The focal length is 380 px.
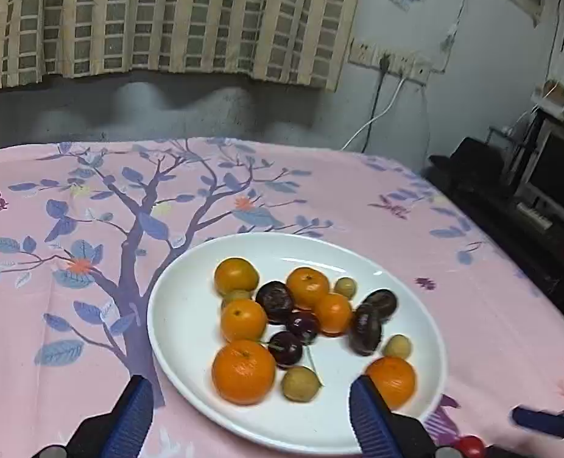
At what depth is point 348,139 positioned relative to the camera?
1253mm

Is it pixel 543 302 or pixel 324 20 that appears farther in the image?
pixel 324 20

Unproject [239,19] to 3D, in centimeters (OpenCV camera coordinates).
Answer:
(-10.3, -58.2, 91.1)

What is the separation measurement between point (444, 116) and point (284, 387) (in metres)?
1.37

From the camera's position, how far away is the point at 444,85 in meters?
1.26

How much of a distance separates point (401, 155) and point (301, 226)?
98.9 cm

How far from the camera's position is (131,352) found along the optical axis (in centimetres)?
26.7

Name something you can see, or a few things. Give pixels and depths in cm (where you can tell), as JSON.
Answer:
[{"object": "tomato", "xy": [472, 446]}, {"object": "white plate", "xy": [183, 326], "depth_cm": 29.3}]

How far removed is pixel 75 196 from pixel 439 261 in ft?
1.62

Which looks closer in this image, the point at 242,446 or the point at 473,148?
the point at 242,446

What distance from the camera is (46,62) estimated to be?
71.1 centimetres

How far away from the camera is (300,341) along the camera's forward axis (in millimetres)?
284

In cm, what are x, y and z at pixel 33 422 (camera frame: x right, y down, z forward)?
(-17.0, 12.7, 18.8)

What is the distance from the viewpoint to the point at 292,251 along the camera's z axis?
404 millimetres

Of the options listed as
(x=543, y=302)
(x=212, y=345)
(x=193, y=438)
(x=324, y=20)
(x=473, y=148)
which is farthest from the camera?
(x=473, y=148)

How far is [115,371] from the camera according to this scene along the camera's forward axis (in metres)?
0.25

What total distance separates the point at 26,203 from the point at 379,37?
1124 millimetres

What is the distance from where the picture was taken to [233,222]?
45.5 centimetres
